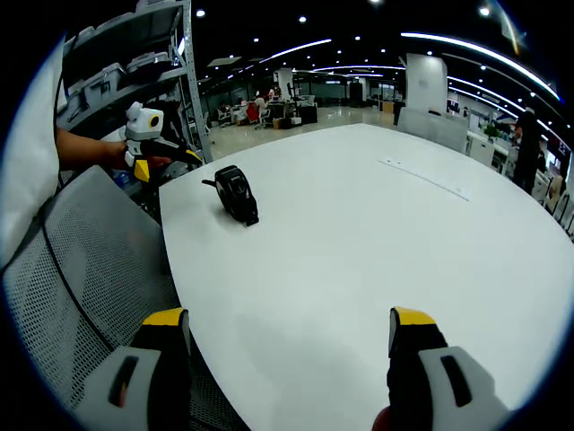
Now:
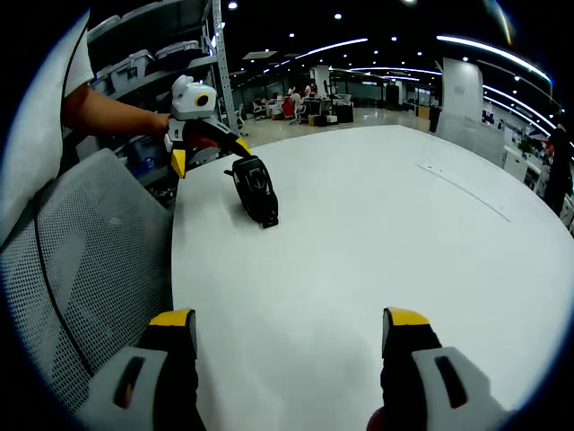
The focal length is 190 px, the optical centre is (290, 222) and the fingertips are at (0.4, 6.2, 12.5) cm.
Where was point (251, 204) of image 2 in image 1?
[234, 207]
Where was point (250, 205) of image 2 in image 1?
[233, 208]
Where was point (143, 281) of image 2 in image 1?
[144, 286]
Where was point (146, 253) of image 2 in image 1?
[143, 260]
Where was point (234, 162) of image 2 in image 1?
[216, 172]
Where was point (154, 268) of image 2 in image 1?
[153, 274]
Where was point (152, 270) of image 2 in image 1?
[150, 276]
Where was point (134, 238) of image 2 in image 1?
[130, 247]
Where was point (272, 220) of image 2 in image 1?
[253, 218]
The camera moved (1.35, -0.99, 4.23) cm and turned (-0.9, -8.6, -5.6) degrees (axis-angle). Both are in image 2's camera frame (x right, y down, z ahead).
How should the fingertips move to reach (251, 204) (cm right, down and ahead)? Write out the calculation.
In image 1: (234, 207)
Lens distortion: too large to triangulate
Estimated depth ≈ 26.2 cm
Right of the camera = (x − centre x) × depth ÷ focal length = (251 − 290) × 26.2 ÷ 190 = -5.4 cm
Down from the camera = (y − centre y) × depth ÷ focal length = (204 − 222) × 26.2 ÷ 190 = -2.5 cm
Offset = (right, down, depth) − fingertips = (-5.4, -2.5, 26.2) − (0.4, 6.2, 12.5) = (-5.8, -8.7, 13.7) cm
Would the fingertips close on that exact spot? no
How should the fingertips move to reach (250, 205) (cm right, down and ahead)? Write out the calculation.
In image 1: (233, 208)
Lens distortion: too large to triangulate
Estimated depth ≈ 26.4 cm
Right of the camera = (x − centre x) × depth ÷ focal length = (250 − 290) × 26.4 ÷ 190 = -5.6 cm
Down from the camera = (y − centre y) × depth ÷ focal length = (205 − 222) × 26.4 ÷ 190 = -2.4 cm
Offset = (right, down, depth) − fingertips = (-5.6, -2.4, 26.4) − (0.4, 6.2, 12.5) = (-6.0, -8.6, 13.9) cm
Would the fingertips close on that exact spot? no
